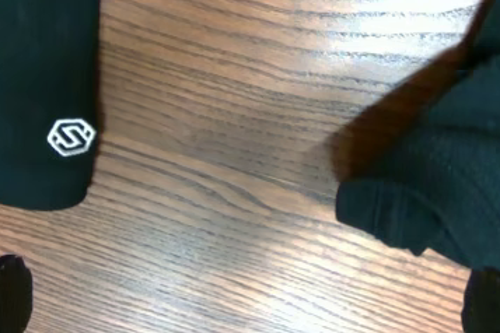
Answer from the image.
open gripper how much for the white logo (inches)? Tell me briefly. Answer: A gripper closing on the white logo needs an opening of about 0.8 in.
